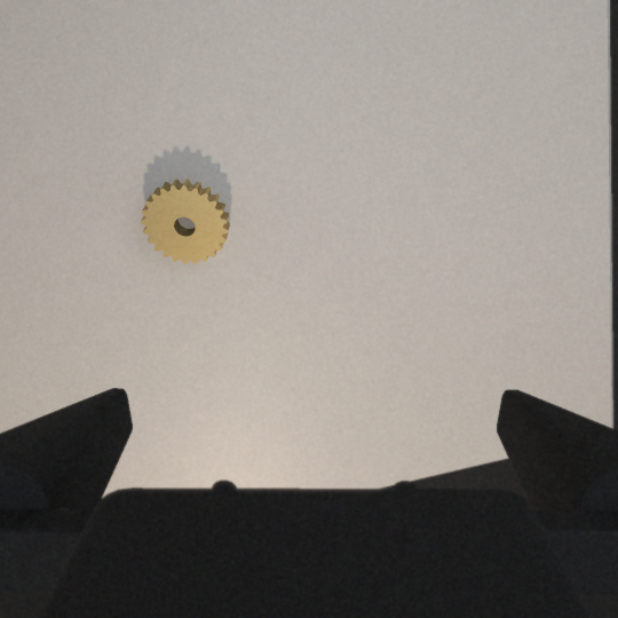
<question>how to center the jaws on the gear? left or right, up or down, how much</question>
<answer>left 2.3 inches, up 1.5 inches</answer>
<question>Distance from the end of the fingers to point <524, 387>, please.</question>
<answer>8.5 inches</answer>
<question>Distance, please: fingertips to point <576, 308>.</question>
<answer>8.0 inches</answer>
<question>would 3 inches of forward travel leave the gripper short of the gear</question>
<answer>yes</answer>
